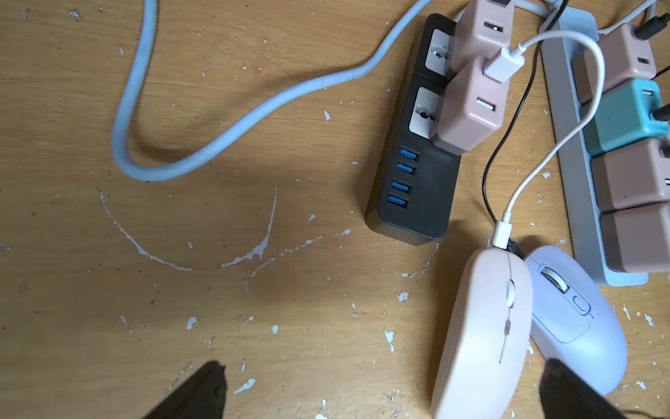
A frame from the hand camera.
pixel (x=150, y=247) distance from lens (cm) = 20
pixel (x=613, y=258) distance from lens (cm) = 21
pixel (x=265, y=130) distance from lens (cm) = 22
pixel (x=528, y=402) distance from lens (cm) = 22
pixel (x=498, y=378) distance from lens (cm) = 17
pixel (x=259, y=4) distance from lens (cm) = 24
